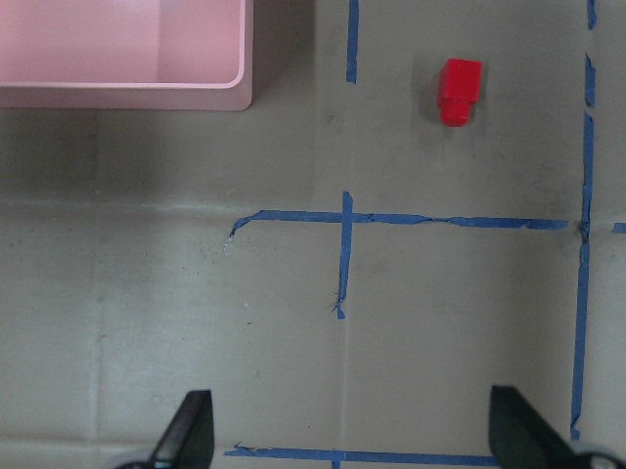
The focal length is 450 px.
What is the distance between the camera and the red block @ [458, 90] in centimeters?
~42.1 cm
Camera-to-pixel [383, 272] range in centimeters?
~45.6 cm
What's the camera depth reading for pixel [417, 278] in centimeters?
~45.6 cm
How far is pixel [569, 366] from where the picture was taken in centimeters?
~45.6 cm
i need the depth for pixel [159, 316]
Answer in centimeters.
~46.0 cm
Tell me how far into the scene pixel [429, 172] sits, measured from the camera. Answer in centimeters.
~45.4 cm
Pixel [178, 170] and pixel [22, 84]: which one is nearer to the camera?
pixel [22, 84]
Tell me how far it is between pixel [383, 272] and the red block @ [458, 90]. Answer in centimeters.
~18.6 cm
